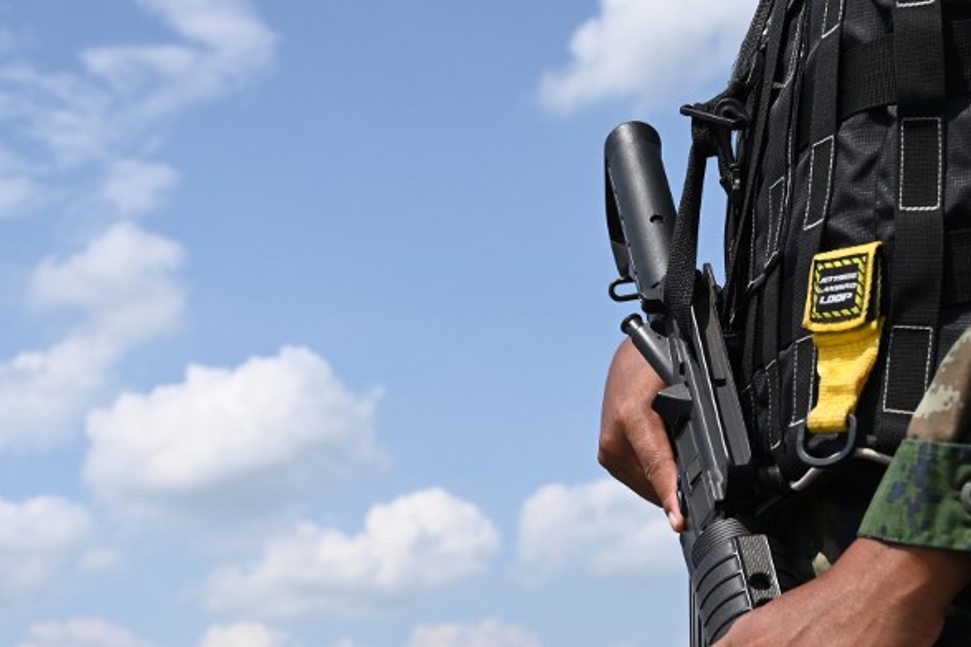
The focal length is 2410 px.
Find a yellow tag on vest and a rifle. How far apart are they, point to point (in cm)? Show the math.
Yellow tag on vest: at (842, 331), depth ≈ 151.6 cm
Rifle: at (740, 570), depth ≈ 153.8 cm
Offset in the image plane ≈ 16.3 cm
Depth offset = 153.8 - 151.6 = 2.2 cm
Distance = sqrt(offset in the image plane^2 + depth offset^2) = sqrt(16.3^2 + 2.2^2) = 16.4 cm
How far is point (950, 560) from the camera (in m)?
1.38
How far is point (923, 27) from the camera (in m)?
1.52
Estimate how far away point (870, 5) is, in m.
1.56
